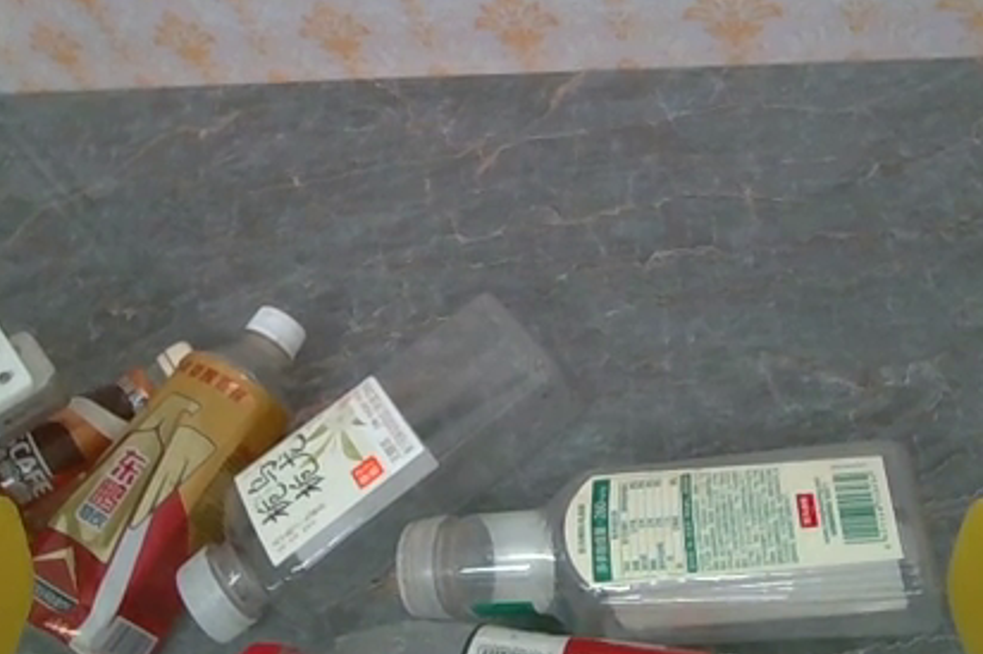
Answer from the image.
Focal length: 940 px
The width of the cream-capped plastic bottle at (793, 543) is 6 centimetres.
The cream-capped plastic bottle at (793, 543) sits 32 centimetres from the camera.
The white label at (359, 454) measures 8 centimetres across.
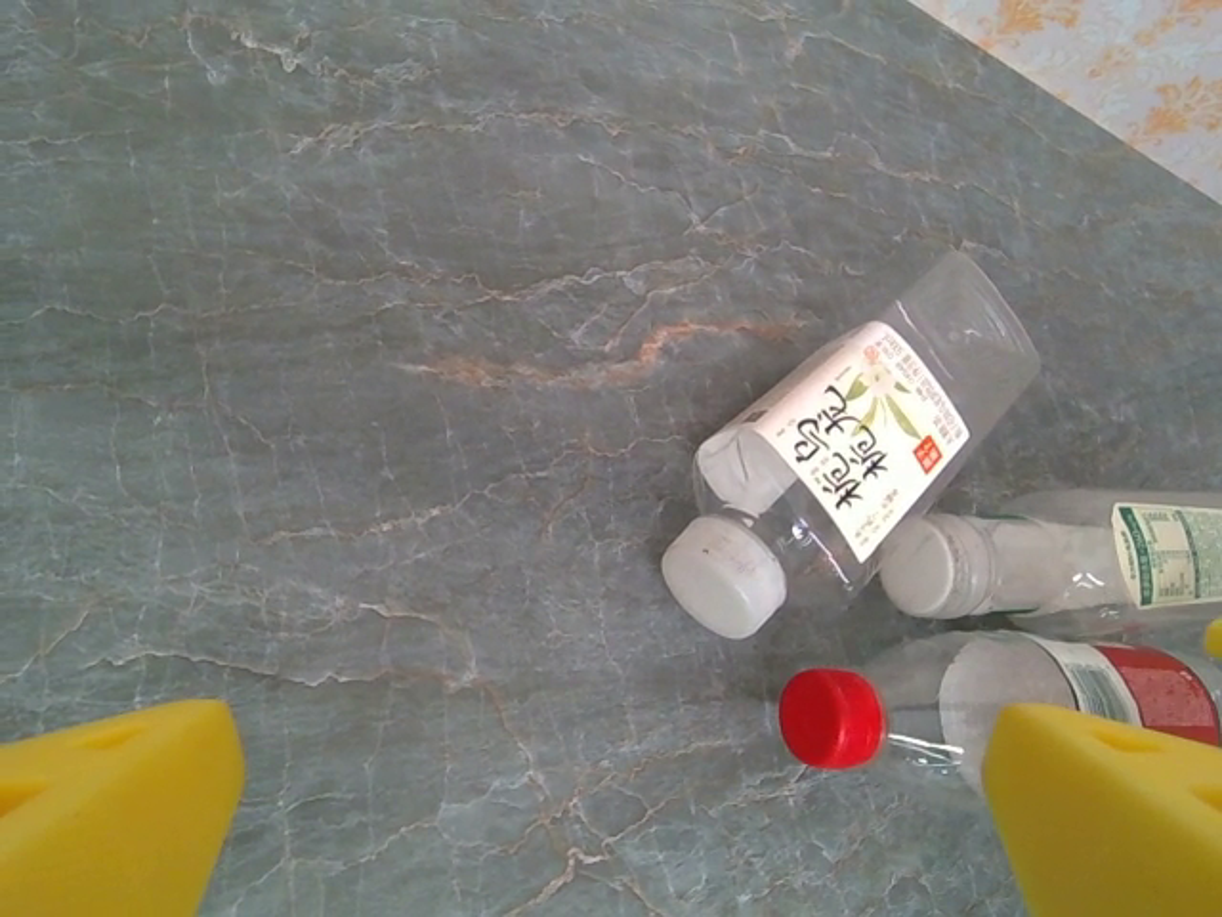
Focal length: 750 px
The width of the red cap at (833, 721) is 3 centimetres.
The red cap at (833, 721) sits 24 centimetres from the camera.
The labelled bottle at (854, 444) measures 6 centimetres across.
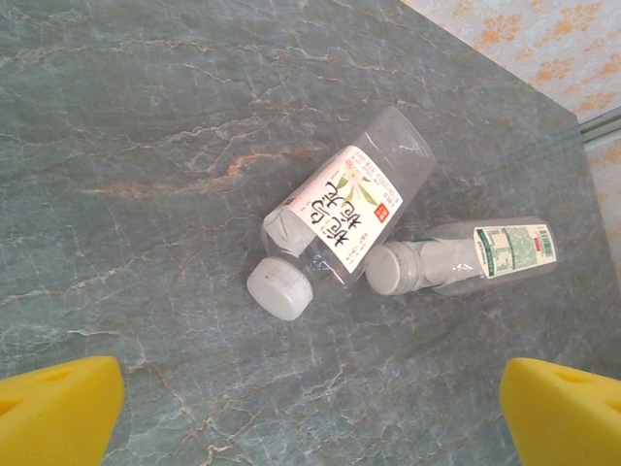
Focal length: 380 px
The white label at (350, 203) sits 26 centimetres from the camera.
